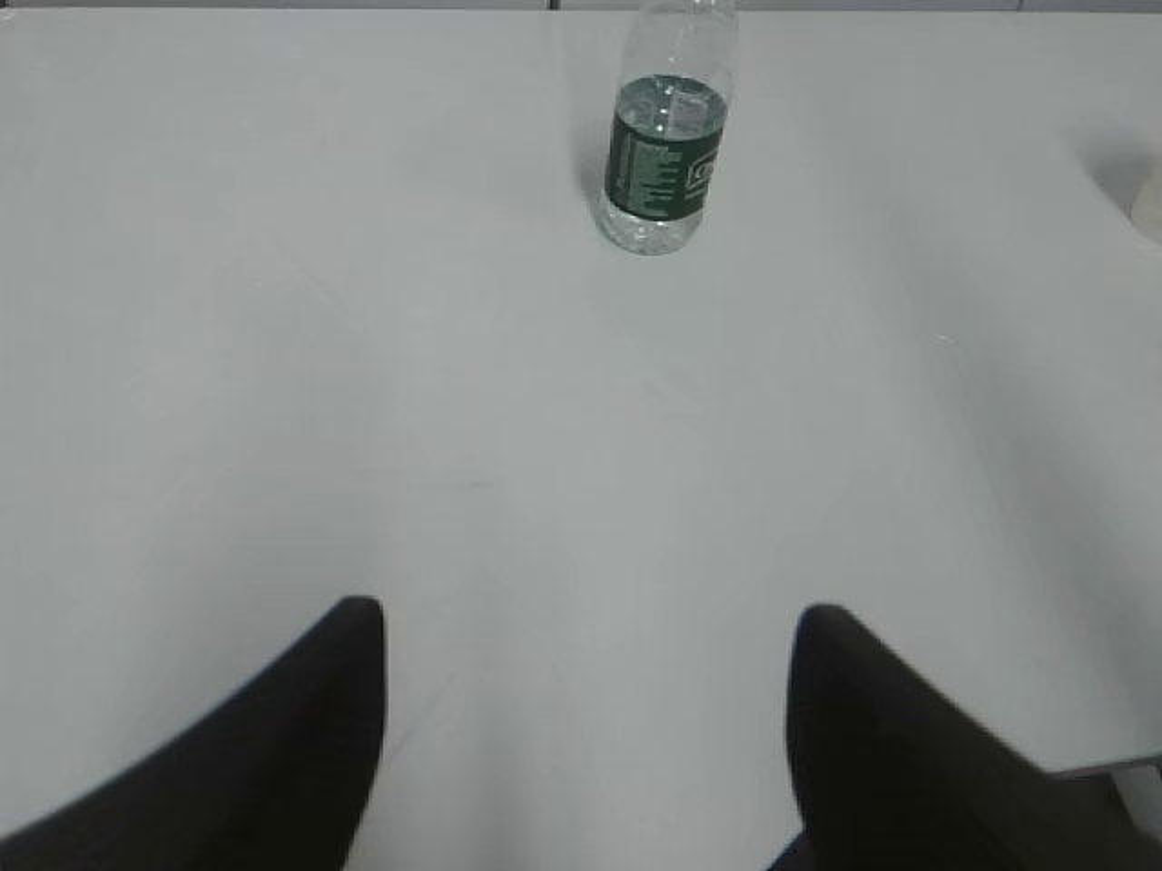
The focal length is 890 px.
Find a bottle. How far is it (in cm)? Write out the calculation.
Position in the image: (676, 86)
Edge pixels: (613, 114), (721, 133)
Size in the image = sqrt((721 - 613)^2 + (133 - 114)^2) = 110 px
Real size: about 5.5 cm
Distance = focal length * real size / size in the image = 890 * 5.5 / 110 = 44.5 cm
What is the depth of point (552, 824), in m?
0.307
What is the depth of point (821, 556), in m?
0.382
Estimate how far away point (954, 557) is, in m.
0.386
